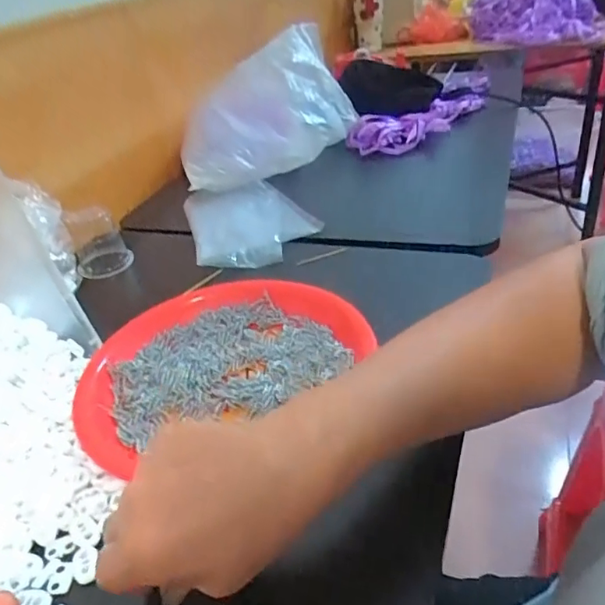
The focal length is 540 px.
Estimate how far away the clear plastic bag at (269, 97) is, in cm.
79.9
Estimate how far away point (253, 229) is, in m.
0.662
